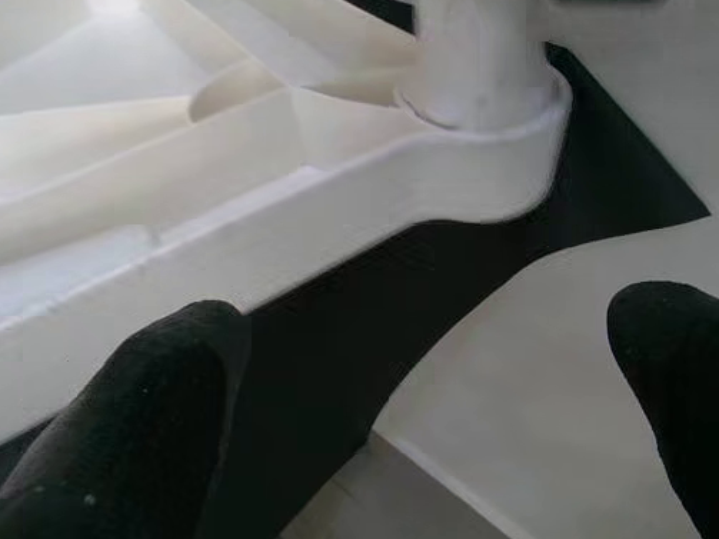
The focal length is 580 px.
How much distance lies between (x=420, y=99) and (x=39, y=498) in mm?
153

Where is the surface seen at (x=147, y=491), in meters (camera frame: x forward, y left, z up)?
(0.067, 0.023, -0.025)

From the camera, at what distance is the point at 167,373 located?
0.073 metres

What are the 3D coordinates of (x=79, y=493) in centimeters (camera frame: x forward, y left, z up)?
(5.9, 2.7, -2.2)

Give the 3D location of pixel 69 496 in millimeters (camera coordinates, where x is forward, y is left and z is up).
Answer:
(59, 28, -22)

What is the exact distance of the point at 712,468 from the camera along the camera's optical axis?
0.075 meters

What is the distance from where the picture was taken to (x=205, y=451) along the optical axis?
8.2 cm

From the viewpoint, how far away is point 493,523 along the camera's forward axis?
0.897 metres

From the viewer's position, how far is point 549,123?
0.609ft

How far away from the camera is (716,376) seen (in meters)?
0.074

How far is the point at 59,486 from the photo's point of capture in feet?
0.194

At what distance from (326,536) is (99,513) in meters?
0.935

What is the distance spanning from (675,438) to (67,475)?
0.078 meters

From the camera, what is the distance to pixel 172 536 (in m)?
0.072

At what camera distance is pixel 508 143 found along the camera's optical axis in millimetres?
185
